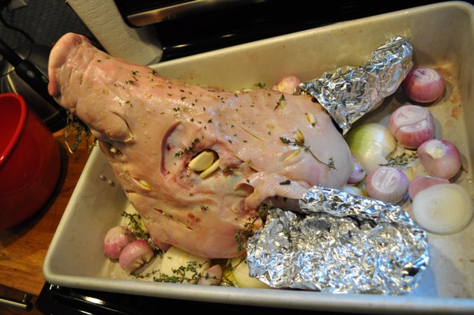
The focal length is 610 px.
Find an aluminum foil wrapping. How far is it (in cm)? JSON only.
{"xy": [339, 245], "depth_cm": 60.5}
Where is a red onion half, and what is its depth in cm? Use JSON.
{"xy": [411, 125], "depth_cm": 69.5}
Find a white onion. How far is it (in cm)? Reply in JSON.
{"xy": [371, 144], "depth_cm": 70.7}
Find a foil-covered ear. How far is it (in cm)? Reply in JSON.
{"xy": [361, 82], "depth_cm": 68.8}
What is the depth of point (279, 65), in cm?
78.1
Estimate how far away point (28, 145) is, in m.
0.771
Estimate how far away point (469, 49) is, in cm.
68.2
